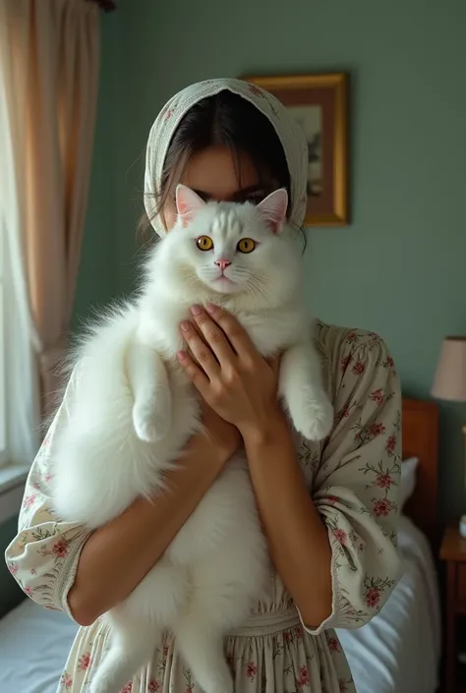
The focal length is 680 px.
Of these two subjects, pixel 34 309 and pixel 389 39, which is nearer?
pixel 34 309

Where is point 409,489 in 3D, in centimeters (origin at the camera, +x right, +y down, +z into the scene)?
(69, 56, 263)

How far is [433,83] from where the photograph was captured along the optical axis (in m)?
2.69

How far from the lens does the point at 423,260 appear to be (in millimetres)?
2777

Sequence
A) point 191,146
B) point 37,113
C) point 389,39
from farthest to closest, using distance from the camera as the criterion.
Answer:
1. point 389,39
2. point 37,113
3. point 191,146

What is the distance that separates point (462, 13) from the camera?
2.64m

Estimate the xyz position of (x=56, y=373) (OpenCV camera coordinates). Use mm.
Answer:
(-583, 88, 2234)

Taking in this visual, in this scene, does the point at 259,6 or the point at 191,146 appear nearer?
the point at 191,146

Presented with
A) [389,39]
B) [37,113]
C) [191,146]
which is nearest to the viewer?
[191,146]

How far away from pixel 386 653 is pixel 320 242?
1636mm

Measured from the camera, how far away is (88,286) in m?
2.91

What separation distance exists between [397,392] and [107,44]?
2.53m

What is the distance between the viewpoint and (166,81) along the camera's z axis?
2965 millimetres

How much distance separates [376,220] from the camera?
9.23 feet

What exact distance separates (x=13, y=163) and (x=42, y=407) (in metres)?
0.82

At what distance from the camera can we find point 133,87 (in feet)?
9.87

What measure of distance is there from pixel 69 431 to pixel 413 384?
2111 millimetres

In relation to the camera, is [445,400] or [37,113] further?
[445,400]

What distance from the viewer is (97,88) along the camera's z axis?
8.92ft

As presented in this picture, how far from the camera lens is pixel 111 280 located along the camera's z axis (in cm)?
309

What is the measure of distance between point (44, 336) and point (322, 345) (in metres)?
1.49

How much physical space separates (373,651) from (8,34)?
7.10ft

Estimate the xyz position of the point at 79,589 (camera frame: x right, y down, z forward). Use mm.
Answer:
(-199, 314, 873)
